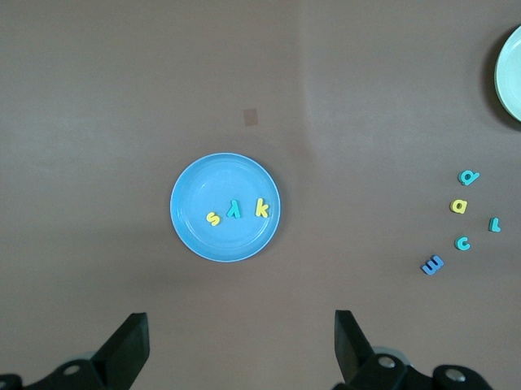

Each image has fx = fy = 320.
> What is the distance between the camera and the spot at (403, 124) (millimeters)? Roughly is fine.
Estimated at 571 mm.
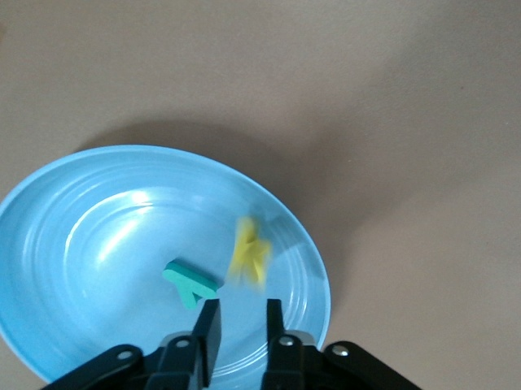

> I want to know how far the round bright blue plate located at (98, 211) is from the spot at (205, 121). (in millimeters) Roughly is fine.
Best guess: 80 mm.
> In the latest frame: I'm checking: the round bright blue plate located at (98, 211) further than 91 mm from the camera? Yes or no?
yes
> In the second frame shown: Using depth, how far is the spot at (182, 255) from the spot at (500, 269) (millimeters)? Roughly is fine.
Approximately 199 mm.
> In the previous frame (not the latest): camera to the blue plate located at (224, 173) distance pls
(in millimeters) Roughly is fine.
It's about 577 mm away.
